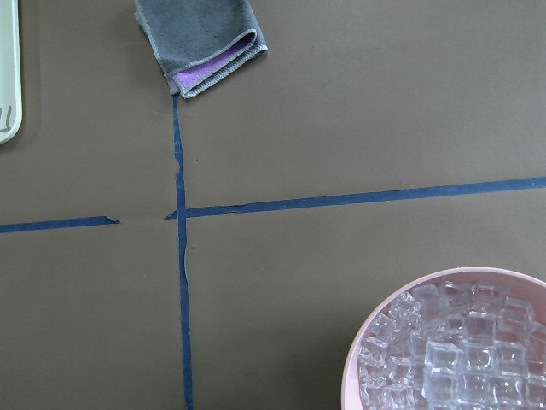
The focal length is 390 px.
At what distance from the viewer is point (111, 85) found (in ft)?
1.523

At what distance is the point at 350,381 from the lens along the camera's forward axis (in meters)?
0.322

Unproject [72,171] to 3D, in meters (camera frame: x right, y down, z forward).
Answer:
(-0.236, -0.038, 0.463)

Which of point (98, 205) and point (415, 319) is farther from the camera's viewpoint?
point (98, 205)

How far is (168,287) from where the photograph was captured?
16.97 inches

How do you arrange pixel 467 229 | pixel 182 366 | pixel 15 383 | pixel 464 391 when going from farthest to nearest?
pixel 15 383
pixel 182 366
pixel 467 229
pixel 464 391

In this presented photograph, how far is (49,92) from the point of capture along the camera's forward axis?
0.478m

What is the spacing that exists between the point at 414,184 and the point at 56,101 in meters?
0.423

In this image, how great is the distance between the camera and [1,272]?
46.8 cm

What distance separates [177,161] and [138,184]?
0.052 metres

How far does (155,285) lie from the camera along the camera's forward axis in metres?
0.434

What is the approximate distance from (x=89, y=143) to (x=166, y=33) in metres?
0.155

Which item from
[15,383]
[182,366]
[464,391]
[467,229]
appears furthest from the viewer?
[15,383]

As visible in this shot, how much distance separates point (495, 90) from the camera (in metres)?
0.390

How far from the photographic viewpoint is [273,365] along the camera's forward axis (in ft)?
1.328

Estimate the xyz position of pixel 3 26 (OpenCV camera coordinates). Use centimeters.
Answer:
(-34.0, -22.3, 49.2)

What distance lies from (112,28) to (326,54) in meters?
0.259

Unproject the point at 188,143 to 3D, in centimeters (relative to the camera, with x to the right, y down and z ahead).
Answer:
(-9.6, -6.8, 44.1)

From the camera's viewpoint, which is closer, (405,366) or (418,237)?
(405,366)

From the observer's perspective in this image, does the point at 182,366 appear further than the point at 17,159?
No

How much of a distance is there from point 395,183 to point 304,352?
0.639 feet

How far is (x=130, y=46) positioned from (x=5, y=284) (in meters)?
0.318

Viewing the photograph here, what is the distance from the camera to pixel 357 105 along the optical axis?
0.412 metres
